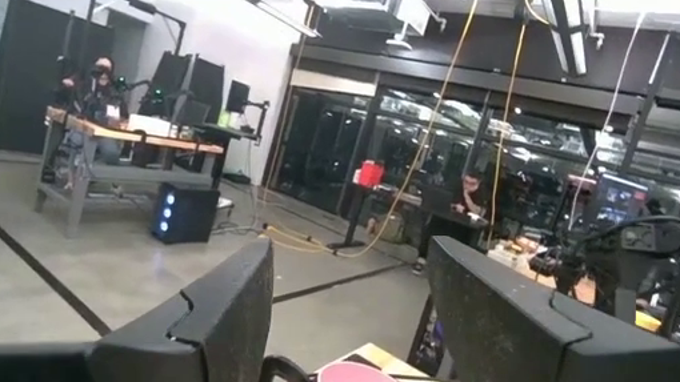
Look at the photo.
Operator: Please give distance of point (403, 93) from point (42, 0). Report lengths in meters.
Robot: It's about 3.94 m.
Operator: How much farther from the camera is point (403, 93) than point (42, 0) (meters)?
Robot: Roughly 1.26 m.
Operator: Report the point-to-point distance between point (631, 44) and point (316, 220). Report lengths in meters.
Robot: roughly 3.89 m
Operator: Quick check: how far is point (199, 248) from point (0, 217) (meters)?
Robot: approx 1.50 m
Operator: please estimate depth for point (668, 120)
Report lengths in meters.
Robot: Roughly 4.07 m.
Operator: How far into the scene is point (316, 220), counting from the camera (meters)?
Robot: About 5.72 m from the camera.
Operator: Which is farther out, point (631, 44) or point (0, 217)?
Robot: It's point (631, 44).
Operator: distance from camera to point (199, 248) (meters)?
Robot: Its depth is about 3.70 m.
